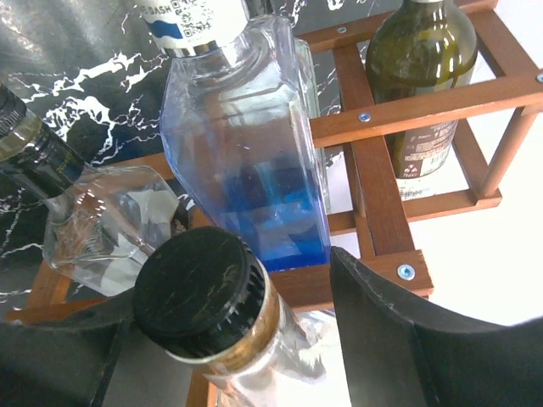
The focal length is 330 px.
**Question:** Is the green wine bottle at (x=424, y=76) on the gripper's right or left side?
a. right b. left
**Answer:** a

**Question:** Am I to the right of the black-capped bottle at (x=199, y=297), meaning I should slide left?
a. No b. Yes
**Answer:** b

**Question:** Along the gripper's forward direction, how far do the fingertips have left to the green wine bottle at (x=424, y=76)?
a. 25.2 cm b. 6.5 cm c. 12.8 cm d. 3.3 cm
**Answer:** c

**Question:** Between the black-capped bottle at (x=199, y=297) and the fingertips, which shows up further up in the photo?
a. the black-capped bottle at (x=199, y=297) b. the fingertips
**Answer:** b

